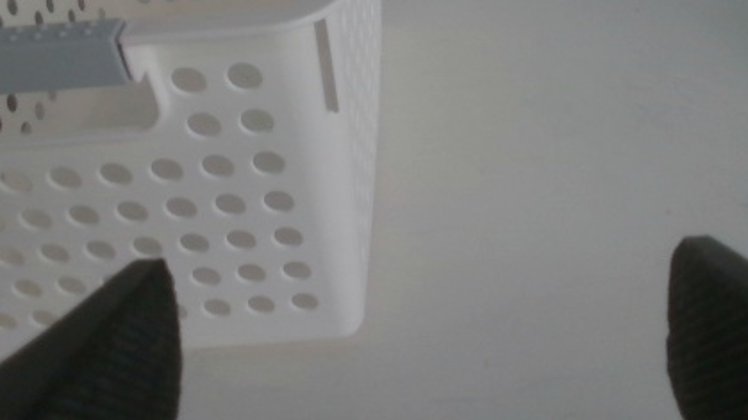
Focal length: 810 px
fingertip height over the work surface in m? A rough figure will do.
about 0.14 m
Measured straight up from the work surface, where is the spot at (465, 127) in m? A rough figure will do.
about 0.00 m
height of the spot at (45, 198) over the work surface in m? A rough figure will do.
about 0.08 m
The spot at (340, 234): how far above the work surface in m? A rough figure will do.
about 0.05 m
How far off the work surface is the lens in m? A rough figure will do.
about 0.24 m
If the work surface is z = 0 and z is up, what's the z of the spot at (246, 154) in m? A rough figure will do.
about 0.10 m
